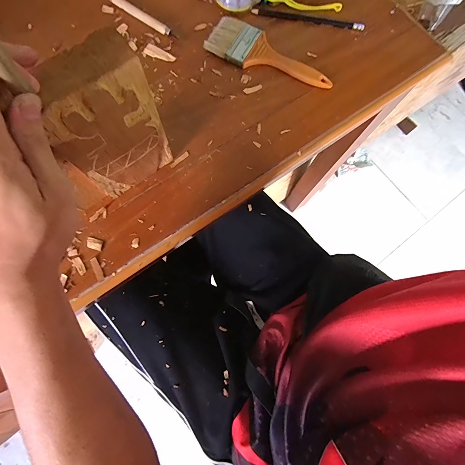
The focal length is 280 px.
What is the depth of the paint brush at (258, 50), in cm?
40.8
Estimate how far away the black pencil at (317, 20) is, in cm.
43.3
